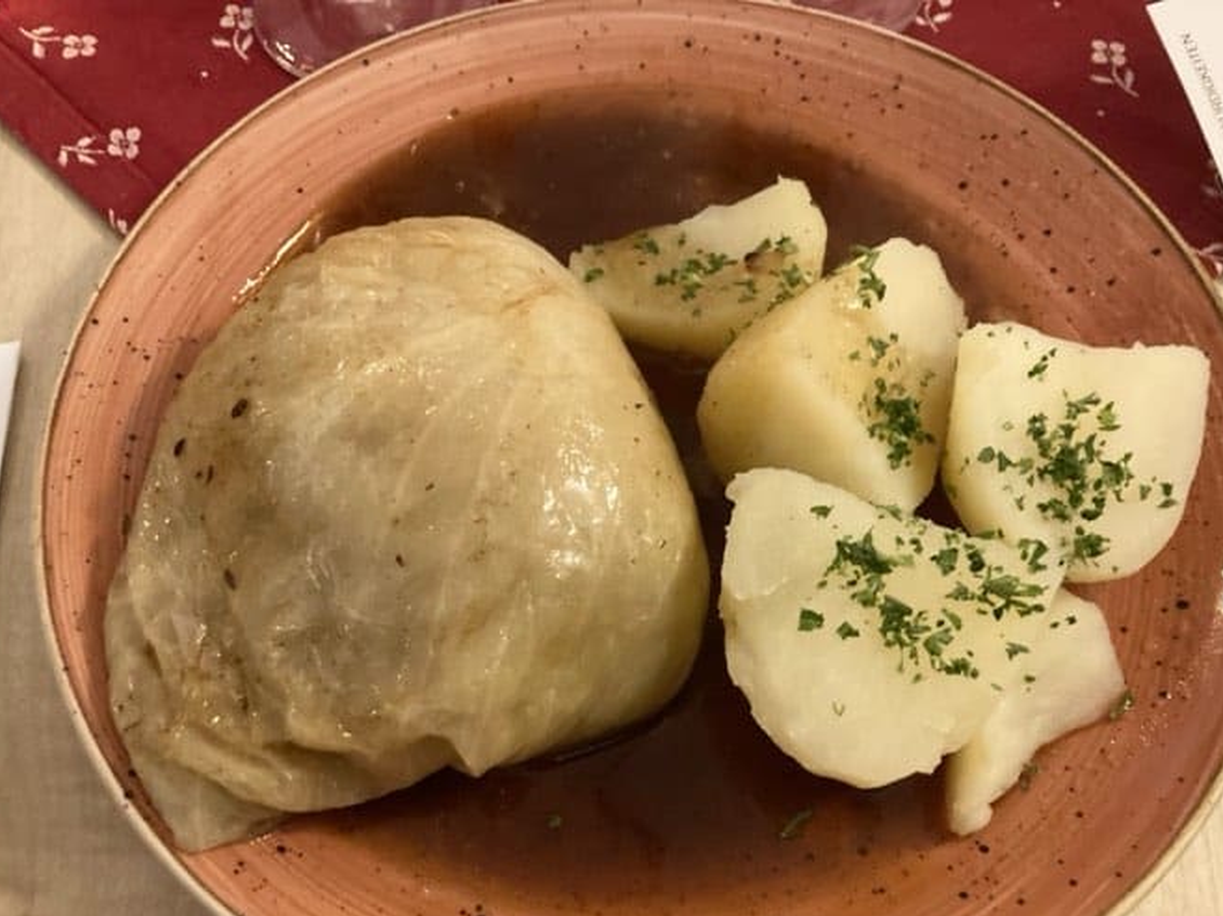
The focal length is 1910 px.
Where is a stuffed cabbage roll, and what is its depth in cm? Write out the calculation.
Pixel: (396, 536)
Opposite edges: (151, 798), (608, 324)
Size in the image = √((608 − 151)² + (798 − 324)²) = 658 px
Physical size ≈ 14.0 cm
Distance = focal length × physical size ÷ size in the image = 1910 × 14.0 ÷ 658 = 40.6 cm
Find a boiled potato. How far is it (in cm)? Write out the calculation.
Pixel: (868, 625)
Opposite edges: (723, 550), (1002, 692)
Size in the image = √((1002 − 723)² + (692 − 550)²) = 313 px
Physical size ≈ 6.4 cm
Distance = focal length × physical size ÷ size in the image = 1910 × 6.4 ÷ 313 = 39.1 cm
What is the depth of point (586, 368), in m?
0.417
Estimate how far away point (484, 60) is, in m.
0.498
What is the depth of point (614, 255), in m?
0.478
